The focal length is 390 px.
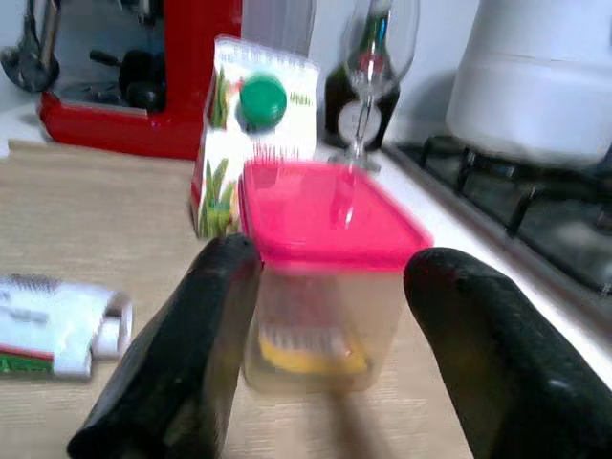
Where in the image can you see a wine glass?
(373, 77)

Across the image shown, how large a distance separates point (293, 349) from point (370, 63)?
1.304 feet

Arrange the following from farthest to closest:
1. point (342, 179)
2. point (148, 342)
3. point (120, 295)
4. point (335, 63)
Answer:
point (335, 63) > point (342, 179) > point (120, 295) > point (148, 342)

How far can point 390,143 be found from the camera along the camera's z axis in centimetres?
56.8

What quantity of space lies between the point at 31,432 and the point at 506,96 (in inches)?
18.19

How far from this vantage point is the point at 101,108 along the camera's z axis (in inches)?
14.41

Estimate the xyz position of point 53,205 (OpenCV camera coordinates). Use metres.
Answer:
(-0.167, -0.014, 0.255)

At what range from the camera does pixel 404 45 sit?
1.532 ft

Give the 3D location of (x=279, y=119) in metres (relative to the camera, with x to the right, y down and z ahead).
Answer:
(-0.016, -0.065, 0.233)

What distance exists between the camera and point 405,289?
0.114 m

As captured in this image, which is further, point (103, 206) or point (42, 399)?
point (103, 206)

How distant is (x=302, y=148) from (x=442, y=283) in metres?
0.168

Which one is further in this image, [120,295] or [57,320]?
[120,295]

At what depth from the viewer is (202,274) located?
0.076 meters

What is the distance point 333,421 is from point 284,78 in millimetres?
192

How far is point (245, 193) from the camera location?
0.521ft

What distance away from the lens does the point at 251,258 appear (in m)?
0.101

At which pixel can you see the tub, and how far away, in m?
(325, 276), 0.129 m

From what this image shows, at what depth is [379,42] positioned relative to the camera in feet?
1.524
